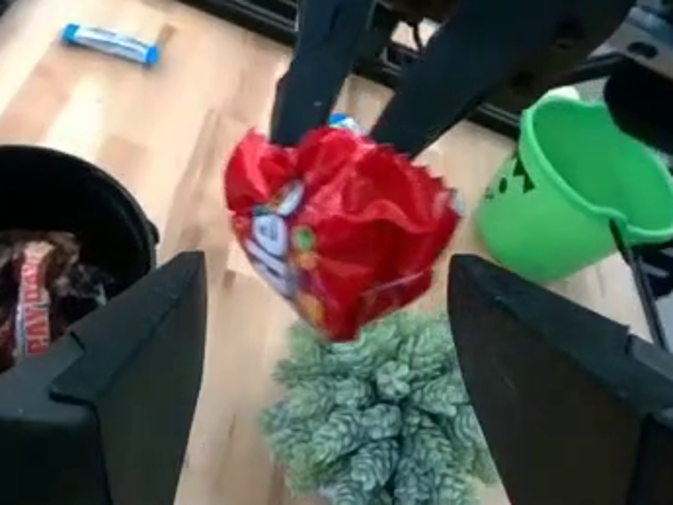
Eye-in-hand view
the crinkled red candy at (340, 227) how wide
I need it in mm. From the image, the width of the crinkled red candy at (340, 227) is estimated at 47 millimetres.
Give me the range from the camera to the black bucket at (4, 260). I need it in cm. The depth of the black bucket at (4, 260) is 37.8 centimetres.
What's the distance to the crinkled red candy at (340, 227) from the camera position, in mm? The z-distance from the camera to the crinkled red candy at (340, 227) is 117 millimetres.
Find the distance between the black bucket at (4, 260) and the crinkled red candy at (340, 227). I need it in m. Going straight from the black bucket at (4, 260) to the crinkled red candy at (340, 227) covers 0.317 metres.
